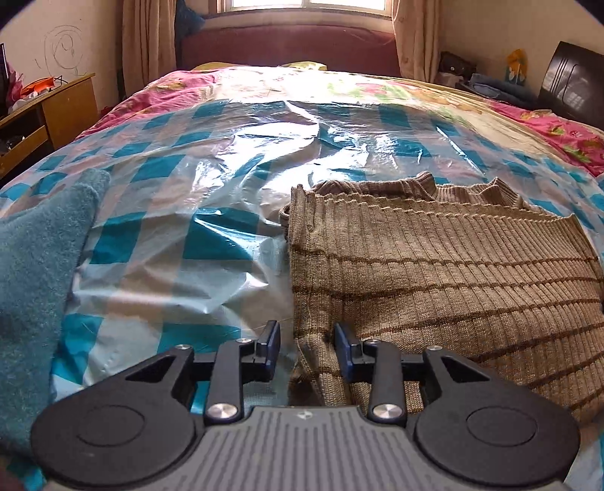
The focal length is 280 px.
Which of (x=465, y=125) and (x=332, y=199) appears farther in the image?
(x=465, y=125)

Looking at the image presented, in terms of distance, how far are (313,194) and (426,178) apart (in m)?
0.141

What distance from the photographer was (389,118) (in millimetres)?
445

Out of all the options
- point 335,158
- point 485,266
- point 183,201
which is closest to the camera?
point 485,266

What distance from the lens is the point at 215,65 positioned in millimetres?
1502

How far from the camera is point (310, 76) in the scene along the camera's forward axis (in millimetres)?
819

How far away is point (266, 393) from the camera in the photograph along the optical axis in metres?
0.142

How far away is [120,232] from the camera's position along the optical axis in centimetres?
22.6

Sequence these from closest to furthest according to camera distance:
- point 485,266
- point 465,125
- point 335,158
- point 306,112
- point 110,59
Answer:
point 485,266 < point 335,158 < point 306,112 < point 465,125 < point 110,59

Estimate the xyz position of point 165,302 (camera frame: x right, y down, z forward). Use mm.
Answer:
(-94, 28, 175)

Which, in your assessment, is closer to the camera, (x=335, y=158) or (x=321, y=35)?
(x=335, y=158)

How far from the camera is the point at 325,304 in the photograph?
0.166 meters

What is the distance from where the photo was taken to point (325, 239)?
20.1 centimetres

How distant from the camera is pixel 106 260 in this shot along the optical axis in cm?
21.0

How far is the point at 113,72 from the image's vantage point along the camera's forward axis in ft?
4.763

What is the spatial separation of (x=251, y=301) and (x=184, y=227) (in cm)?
9.1

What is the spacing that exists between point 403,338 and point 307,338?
0.184ft

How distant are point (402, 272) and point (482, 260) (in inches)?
3.44

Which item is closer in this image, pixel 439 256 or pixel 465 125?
pixel 439 256

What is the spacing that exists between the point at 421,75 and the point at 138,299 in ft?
7.094

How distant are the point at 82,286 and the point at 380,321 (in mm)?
242

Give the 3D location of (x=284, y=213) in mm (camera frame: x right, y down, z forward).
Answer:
(-16, -40, 230)

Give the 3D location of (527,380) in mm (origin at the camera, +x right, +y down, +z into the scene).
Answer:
(147, 77, 128)
